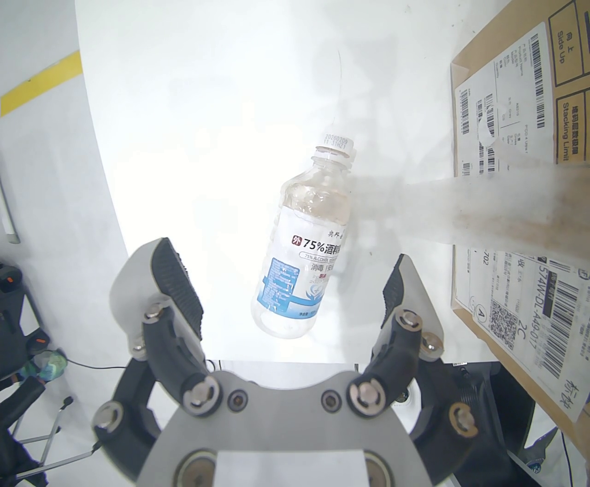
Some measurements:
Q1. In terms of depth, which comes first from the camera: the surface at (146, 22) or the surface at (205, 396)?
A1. the surface at (205, 396)

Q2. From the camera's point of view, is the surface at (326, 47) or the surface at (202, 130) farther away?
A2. the surface at (202, 130)

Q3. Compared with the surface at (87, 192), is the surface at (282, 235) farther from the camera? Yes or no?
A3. no

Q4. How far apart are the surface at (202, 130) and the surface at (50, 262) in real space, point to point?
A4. 1.539 metres

